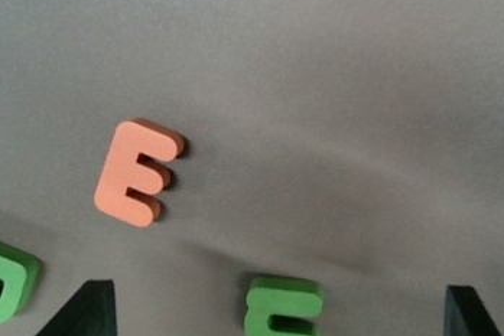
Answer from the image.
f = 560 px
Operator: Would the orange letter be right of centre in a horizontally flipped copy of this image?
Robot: yes
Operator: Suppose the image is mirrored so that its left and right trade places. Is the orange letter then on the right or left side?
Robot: right
